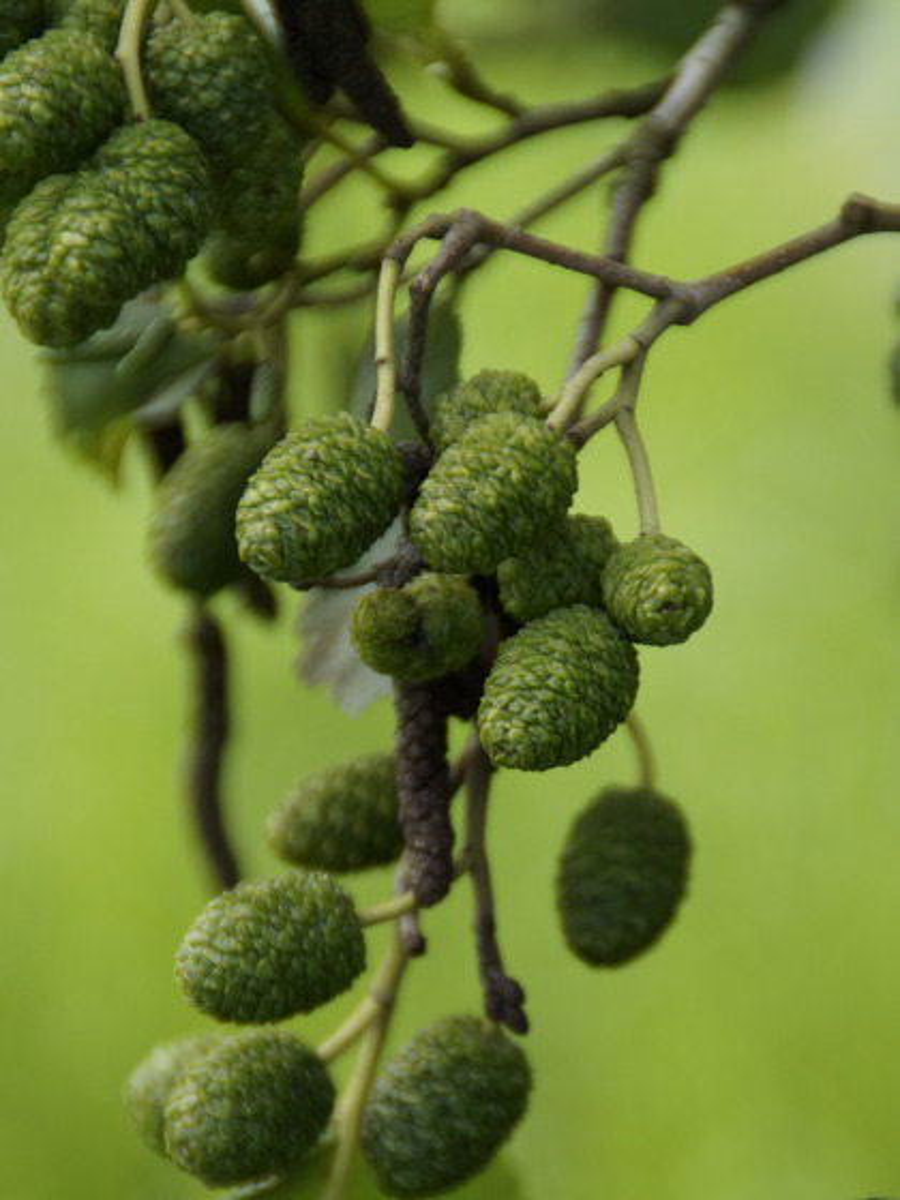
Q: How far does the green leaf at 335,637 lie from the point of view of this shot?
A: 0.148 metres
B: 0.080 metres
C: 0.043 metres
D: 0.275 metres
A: D
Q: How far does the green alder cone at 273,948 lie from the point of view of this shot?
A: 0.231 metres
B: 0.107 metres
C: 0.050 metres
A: A
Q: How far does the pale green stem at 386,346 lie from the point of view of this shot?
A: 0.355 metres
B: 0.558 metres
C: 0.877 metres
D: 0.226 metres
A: D
